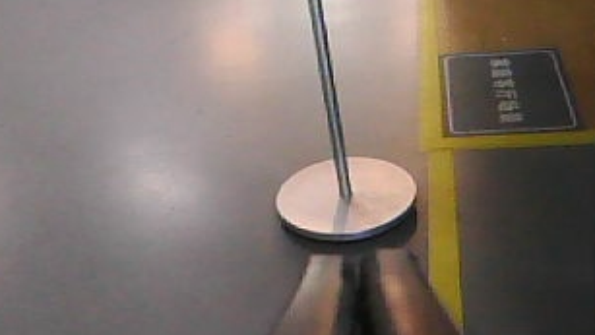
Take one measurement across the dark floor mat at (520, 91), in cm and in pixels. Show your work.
Actual size ~ 29.4 cm
Edges: (442, 96), (568, 89)
Apparent size = sqrt((568 - 442)**2 + (96 - 89)**2) = 126 px
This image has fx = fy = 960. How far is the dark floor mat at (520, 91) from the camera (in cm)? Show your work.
Distance = focal length * actual size / apparent size = 960 * 29.4 / 126 = 224.0 cm
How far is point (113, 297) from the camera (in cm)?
162.5
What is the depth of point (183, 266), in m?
1.691
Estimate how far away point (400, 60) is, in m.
2.465
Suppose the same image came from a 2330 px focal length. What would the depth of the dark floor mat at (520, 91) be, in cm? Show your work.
Distance = focal length * actual size / apparent size = 2330 * 29.4 / 126 = 543.7 cm
